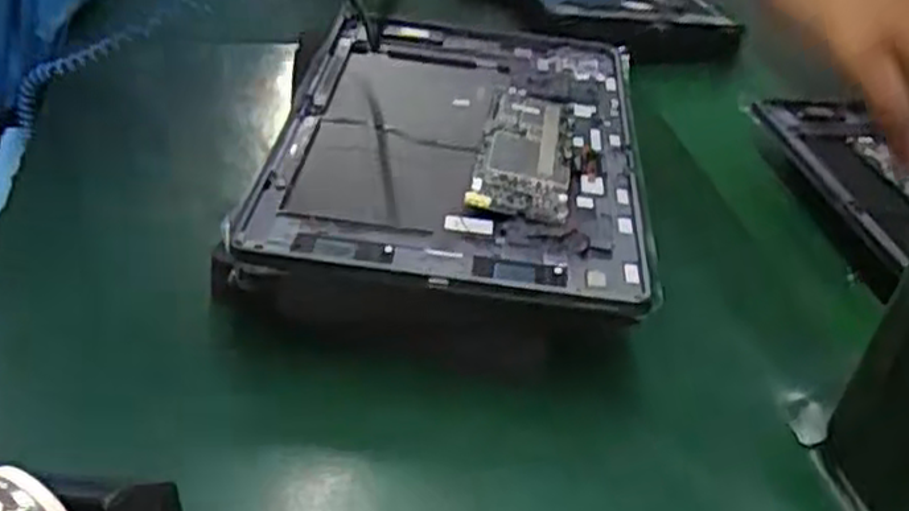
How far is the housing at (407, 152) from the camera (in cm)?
46.6
